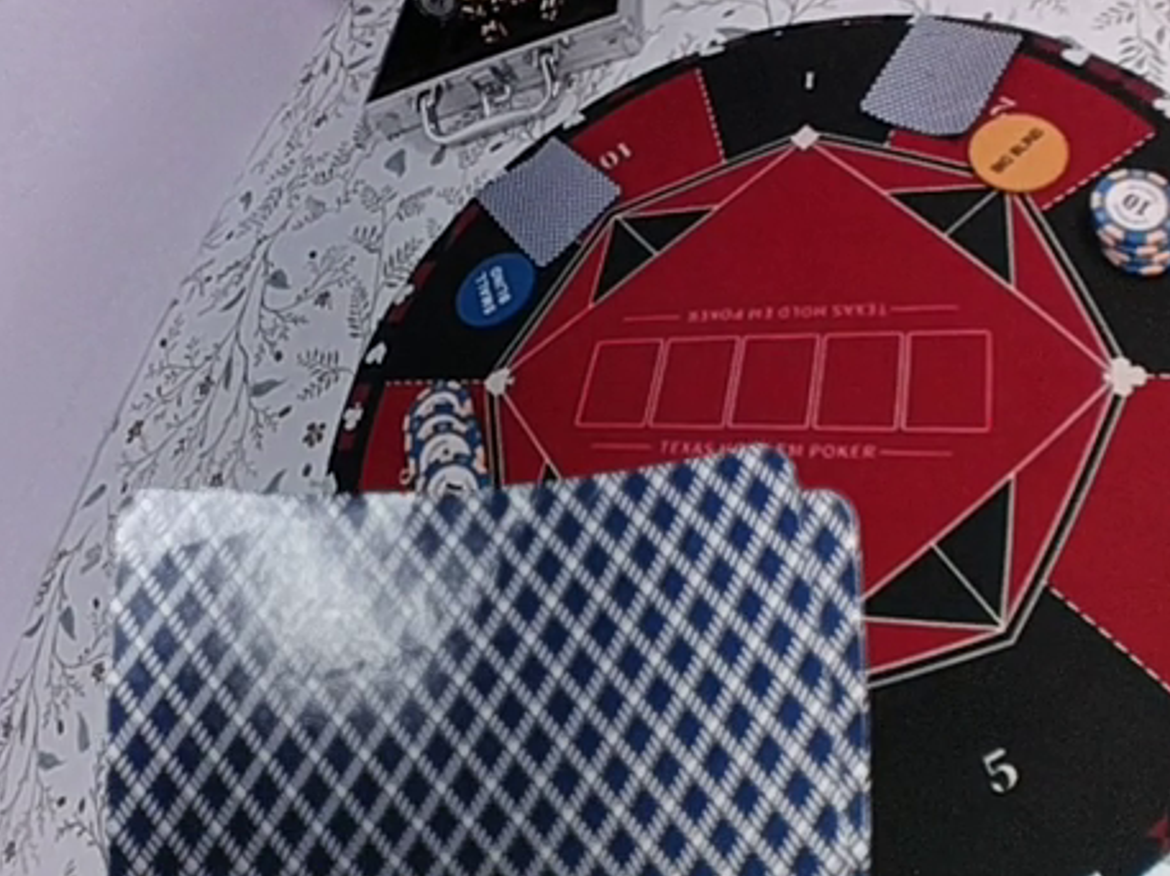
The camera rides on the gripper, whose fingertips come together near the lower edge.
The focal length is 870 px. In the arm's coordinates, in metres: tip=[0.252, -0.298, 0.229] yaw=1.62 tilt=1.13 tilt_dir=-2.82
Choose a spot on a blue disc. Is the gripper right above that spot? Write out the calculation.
Blue disc: pixel (495, 290)
Going straight down, the gripper lands at: (478, 848)
Offset right in the image ≈ -0.112 m
Offset up in the image ≈ 0.313 m
Image right, in the arm's axes = (cos(yaw), sin(yaw)) = (cos(1.62), sin(1.62)) = (-0.049, 0.999)
Image up, in the arm's axes = (-sin(yaw), cos(yaw)) = (-0.999, -0.049)
Move = offset right * image right + offset up * image up = -0.112 * (-0.049, 0.999) + 0.313 * (-0.999, -0.049) = (-0.307, -0.127) m
Target = tip + move = (0.252, -0.298) + (-0.307, -0.127) = (-0.055, -0.425) m
Length of the move = sqrt((-0.307)^2 + (-0.127)^2) = 0.332 m
Lined up (within 0.02 m)? 0.332 >= 0.02, so no
